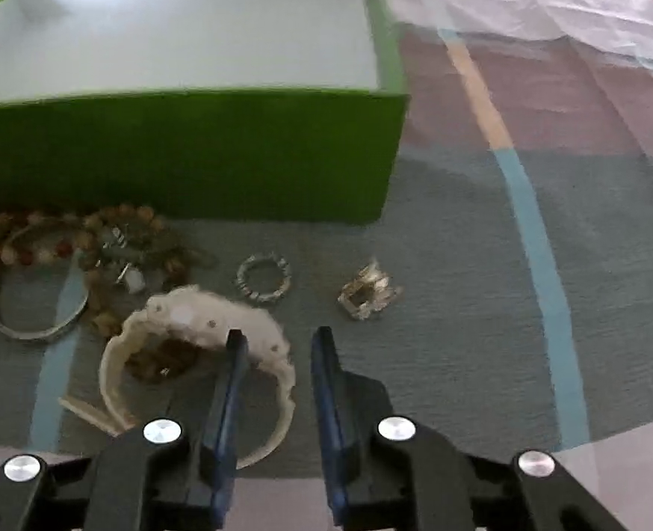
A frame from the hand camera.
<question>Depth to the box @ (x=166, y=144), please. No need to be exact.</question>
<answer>about 16 cm</answer>
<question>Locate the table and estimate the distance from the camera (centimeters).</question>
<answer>(x=622, y=204), 23 cm</answer>
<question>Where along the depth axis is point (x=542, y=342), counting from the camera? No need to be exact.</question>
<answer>about 18 cm</answer>
